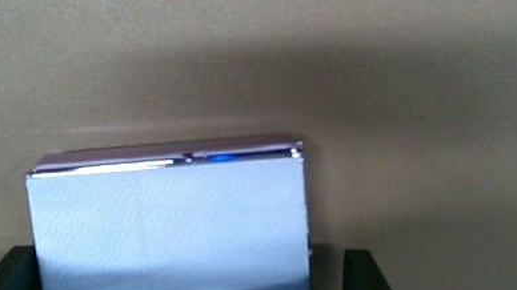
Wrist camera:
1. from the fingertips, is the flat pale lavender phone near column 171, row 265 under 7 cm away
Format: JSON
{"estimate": true}
